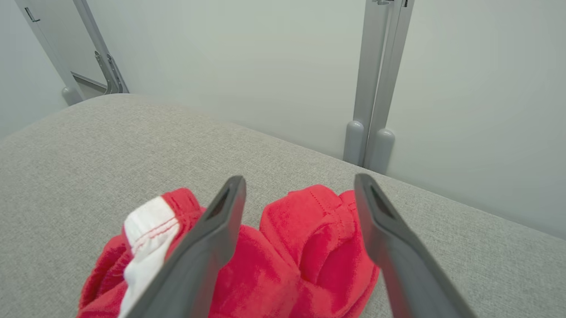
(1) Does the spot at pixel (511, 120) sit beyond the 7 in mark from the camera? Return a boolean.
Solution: true
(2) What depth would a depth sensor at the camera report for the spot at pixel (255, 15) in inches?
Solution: 22.8 in
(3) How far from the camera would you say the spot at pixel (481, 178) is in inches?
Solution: 19.5 in
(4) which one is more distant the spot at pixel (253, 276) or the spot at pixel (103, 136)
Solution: the spot at pixel (103, 136)
